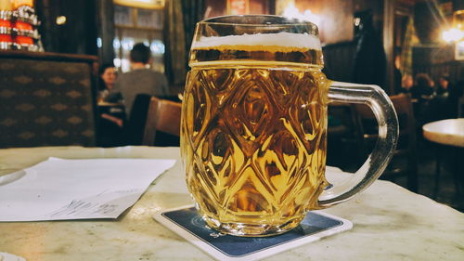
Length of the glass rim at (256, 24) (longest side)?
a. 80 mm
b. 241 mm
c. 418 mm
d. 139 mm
a.

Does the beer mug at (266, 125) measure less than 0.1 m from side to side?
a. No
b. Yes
a.

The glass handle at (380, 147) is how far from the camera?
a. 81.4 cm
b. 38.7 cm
b.

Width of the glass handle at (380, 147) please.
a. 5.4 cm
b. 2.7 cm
a.

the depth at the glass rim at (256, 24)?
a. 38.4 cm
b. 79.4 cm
a.

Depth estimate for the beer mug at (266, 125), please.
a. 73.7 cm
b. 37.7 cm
b.

